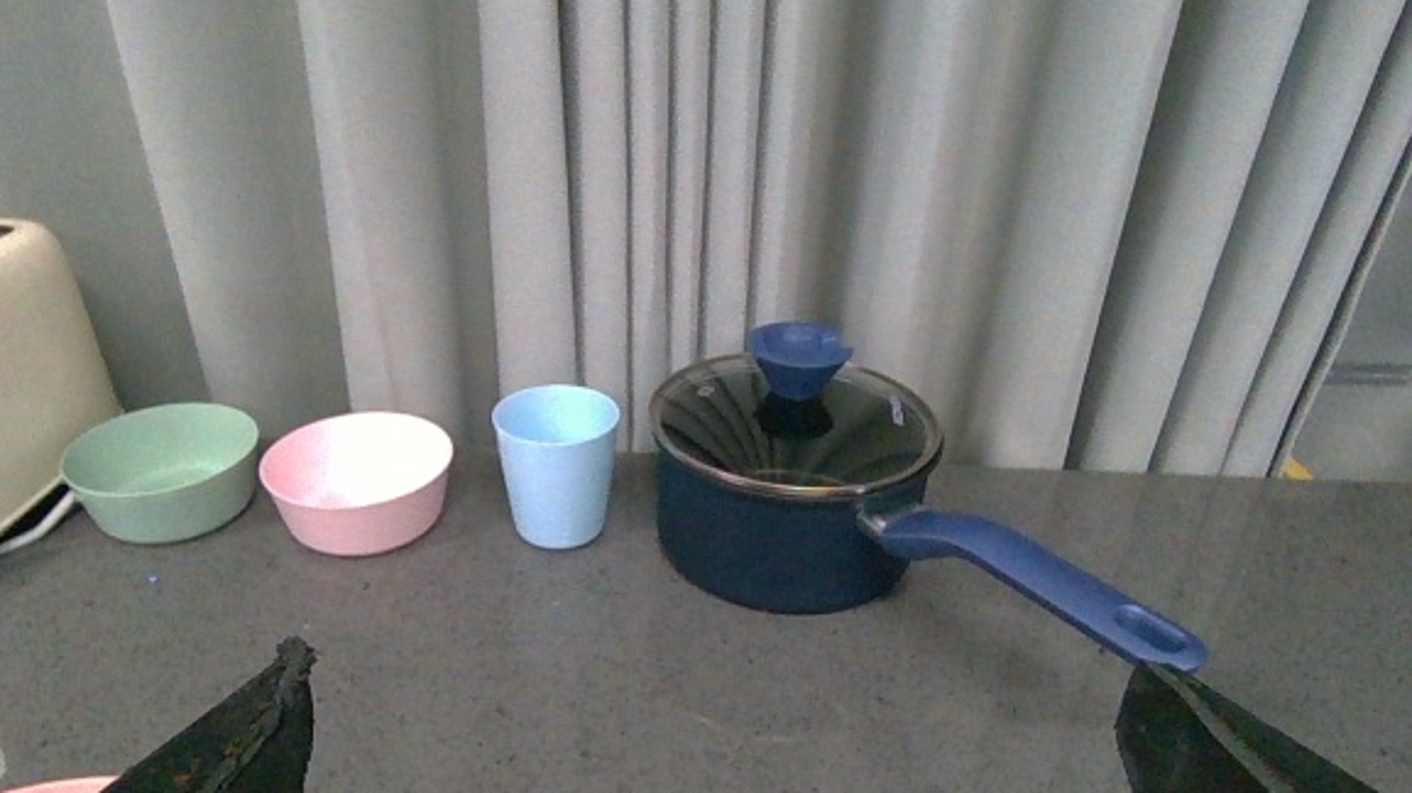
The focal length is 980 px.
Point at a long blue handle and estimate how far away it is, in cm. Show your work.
Location: (918, 532)
Edge pixels: (889, 514), (1207, 656)
Span in the image = √((1207 − 889)² + (656 − 514)²) = 348 px
Physical span ≈ 16.7 cm
Distance = focal length × physical span / span in the image = 980 × 16.7 / 348 = 47.0 cm
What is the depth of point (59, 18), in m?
0.596
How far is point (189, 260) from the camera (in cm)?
64.3
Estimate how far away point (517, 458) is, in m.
0.577
